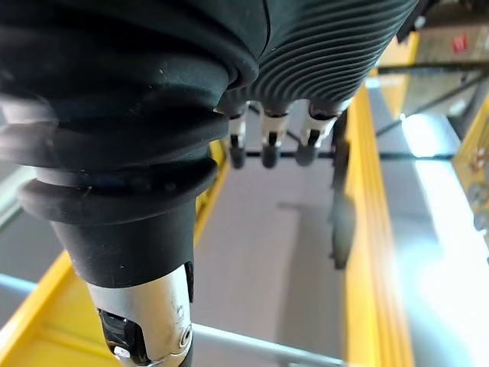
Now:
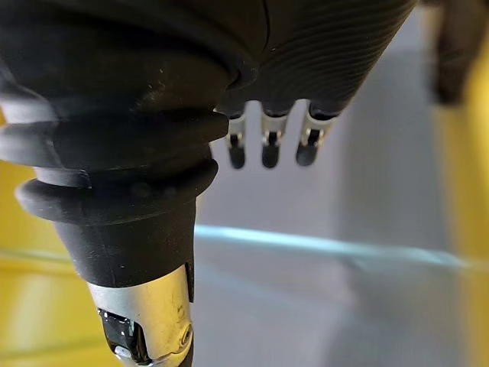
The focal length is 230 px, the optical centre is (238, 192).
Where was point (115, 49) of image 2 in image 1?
on the gripper
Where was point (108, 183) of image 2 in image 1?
on the gripper
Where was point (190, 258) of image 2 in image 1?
on the gripper
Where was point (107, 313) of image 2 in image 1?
on the gripper
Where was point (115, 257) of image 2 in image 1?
on the gripper
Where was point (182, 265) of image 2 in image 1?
on the gripper
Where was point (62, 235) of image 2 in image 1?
on the gripper
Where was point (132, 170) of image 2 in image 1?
on the gripper
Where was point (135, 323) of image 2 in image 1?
moved
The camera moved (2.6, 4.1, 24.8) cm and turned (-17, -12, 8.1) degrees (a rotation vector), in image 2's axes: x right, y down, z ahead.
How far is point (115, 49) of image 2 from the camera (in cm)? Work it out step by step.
Match in image 1: it moves with the camera, so can't triangulate
Estimated depth ≈ 4.3 cm
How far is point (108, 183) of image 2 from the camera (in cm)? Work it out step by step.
Match in image 1: it moves with the camera, so can't triangulate
Estimated depth ≈ 5.8 cm
